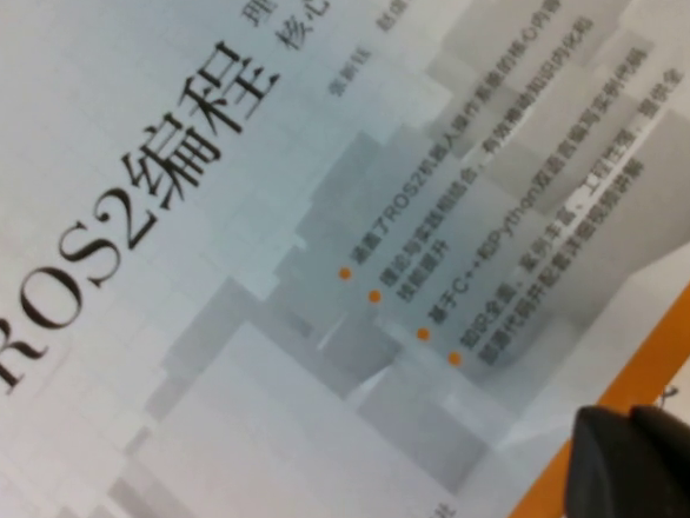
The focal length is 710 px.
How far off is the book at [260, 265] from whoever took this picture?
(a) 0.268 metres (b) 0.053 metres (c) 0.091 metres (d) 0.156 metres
(d)
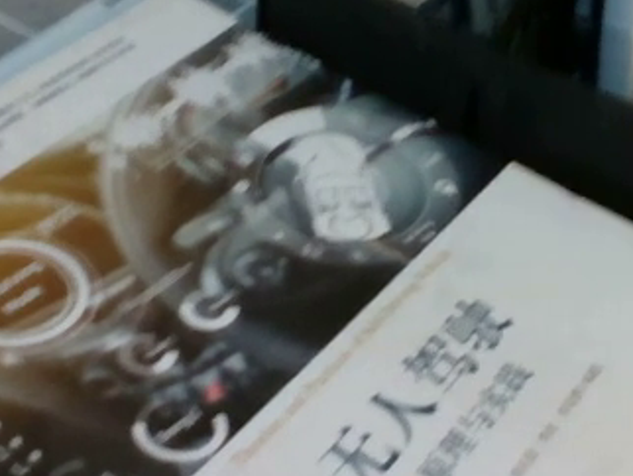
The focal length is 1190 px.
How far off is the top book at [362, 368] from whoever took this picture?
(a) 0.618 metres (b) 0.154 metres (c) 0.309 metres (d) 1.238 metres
(c)
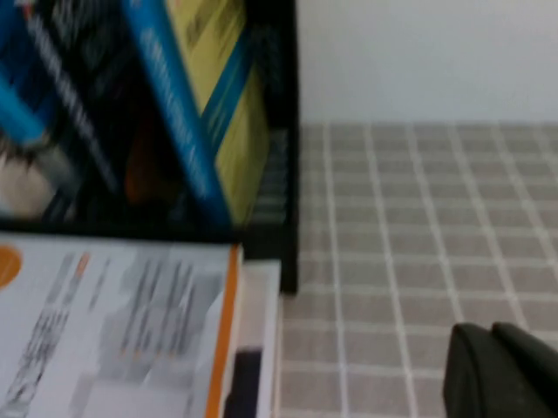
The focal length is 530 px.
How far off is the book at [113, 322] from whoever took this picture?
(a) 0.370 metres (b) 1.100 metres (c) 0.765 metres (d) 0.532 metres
(a)
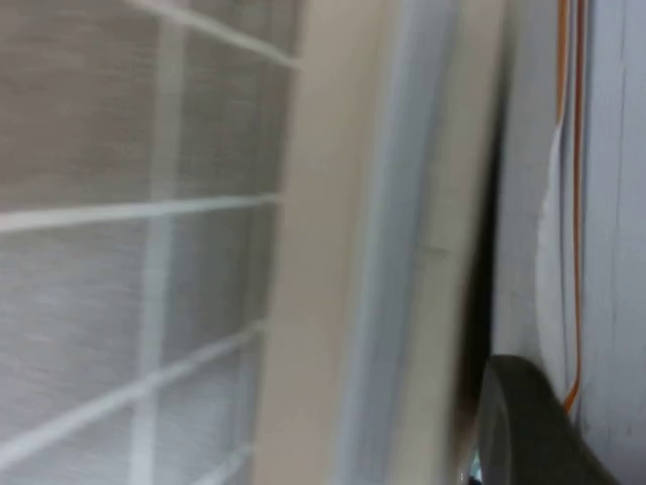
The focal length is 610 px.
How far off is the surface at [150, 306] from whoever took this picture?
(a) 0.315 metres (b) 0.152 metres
(b)
